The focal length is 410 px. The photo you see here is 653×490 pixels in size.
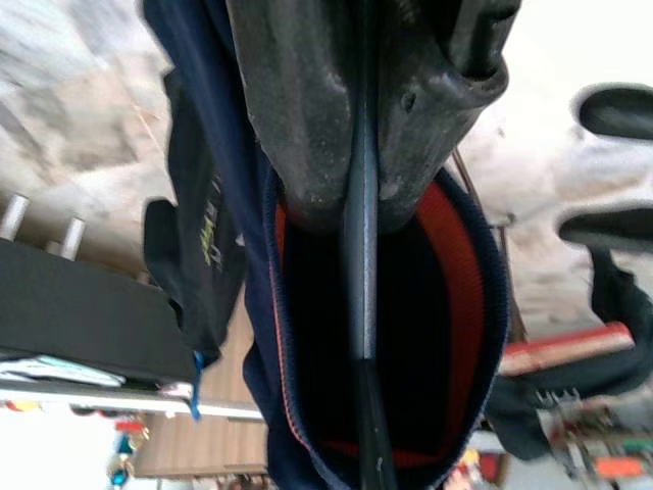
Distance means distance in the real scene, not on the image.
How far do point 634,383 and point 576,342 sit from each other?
0.173m

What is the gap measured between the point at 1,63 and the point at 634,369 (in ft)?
5.213

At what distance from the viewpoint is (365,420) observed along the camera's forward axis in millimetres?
79

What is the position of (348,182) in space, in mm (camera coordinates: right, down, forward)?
(3, -12, 70)

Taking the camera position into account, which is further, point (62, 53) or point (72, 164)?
point (72, 164)

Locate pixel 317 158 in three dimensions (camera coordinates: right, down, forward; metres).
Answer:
(-0.002, -0.014, 0.064)

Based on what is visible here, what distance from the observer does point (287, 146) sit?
64 mm

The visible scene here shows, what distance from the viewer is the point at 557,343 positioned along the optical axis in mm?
852

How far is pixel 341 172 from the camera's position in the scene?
0.068 m

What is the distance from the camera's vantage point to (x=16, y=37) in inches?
35.62

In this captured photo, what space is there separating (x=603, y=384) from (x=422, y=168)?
104.7cm

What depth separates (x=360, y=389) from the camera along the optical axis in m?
0.082

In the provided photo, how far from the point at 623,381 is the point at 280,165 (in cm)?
107.2

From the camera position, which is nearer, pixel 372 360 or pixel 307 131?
pixel 307 131

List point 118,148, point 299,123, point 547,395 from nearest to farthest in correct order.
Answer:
point 299,123
point 547,395
point 118,148

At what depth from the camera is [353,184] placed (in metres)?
0.068

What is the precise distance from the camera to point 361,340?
84 millimetres

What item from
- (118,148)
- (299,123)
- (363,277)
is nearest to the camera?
(299,123)

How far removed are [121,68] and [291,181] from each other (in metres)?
1.121

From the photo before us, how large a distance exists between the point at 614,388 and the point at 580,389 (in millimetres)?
72

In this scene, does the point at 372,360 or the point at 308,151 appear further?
the point at 372,360

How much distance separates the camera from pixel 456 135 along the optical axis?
2.43 inches

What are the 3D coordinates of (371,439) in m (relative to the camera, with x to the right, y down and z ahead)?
(0.008, 0.036, 0.076)
